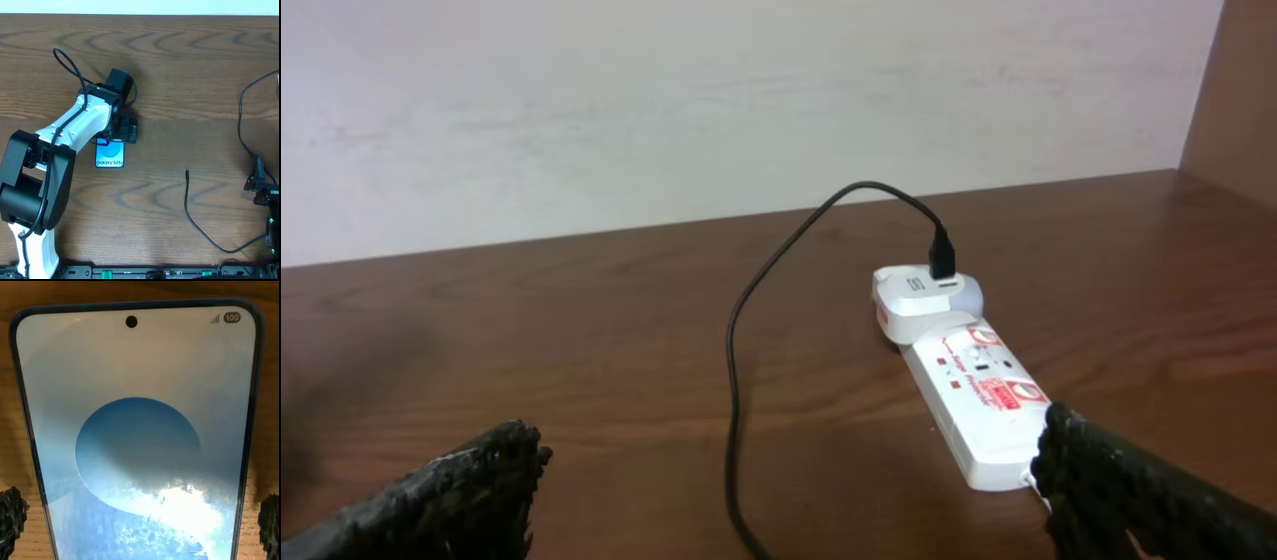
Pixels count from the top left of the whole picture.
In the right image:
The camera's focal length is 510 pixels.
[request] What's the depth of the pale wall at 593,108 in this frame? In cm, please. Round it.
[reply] 55 cm
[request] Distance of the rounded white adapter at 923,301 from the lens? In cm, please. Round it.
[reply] 34 cm
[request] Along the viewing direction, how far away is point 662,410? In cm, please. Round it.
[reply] 34 cm
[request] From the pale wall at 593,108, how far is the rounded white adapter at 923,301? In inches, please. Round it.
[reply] 16 in
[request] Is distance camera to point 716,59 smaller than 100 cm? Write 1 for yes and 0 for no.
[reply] 1
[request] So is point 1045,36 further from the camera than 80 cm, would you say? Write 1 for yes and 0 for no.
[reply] 0
